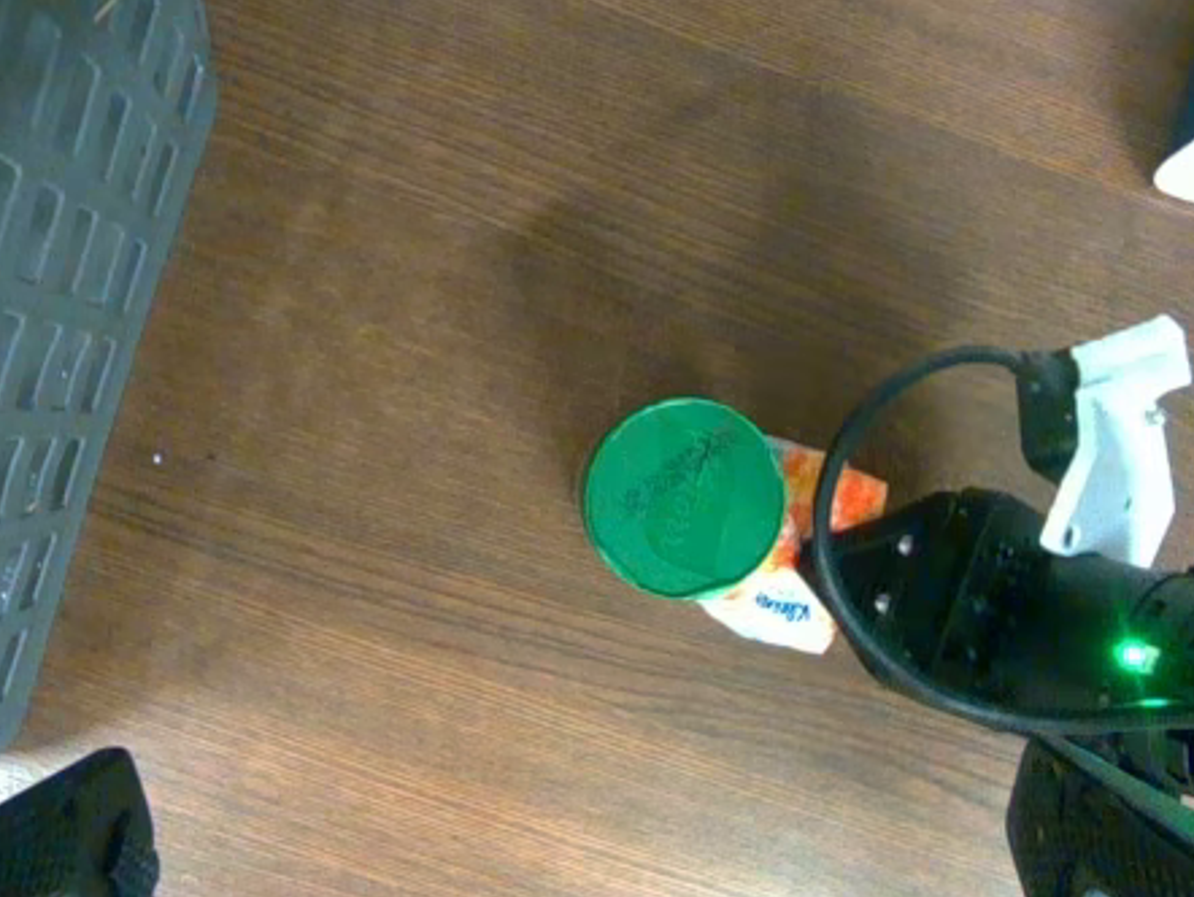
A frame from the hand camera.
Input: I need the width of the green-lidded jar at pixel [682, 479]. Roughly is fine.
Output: I'd put it at 65 millimeters.
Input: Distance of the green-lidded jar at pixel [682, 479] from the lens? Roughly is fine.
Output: Its depth is about 286 millimeters.
